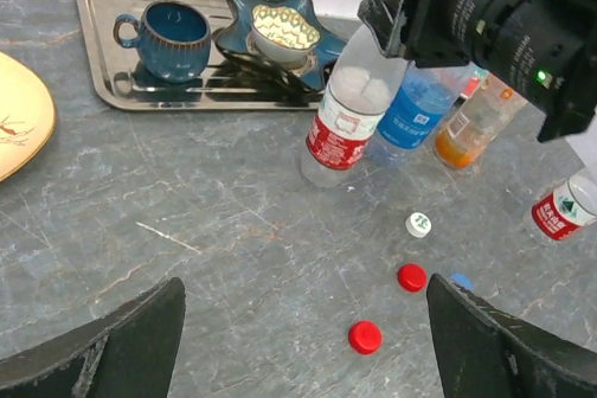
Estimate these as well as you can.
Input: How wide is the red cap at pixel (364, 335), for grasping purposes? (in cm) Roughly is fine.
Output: 3 centimeters
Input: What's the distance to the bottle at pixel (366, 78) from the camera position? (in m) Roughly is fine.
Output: 0.41 meters
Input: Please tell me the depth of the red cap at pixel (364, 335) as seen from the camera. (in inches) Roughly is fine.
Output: 18 inches
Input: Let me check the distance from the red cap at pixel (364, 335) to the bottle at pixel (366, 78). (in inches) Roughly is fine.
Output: 9 inches
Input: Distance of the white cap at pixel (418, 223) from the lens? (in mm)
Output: 564 millimeters
